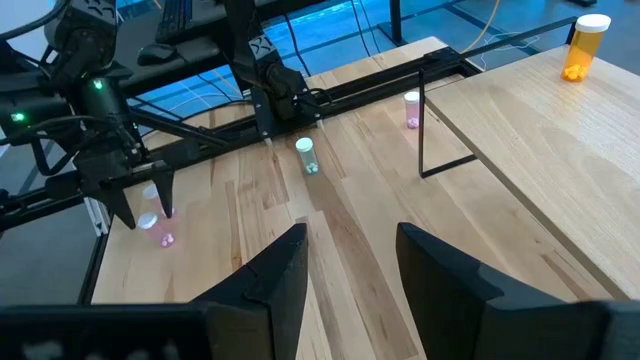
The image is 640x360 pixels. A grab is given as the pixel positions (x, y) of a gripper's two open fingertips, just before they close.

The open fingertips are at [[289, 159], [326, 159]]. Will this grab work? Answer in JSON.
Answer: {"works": true}

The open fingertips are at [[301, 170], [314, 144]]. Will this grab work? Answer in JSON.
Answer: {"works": true}

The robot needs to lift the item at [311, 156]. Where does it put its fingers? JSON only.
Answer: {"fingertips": [[294, 161], [321, 152]]}

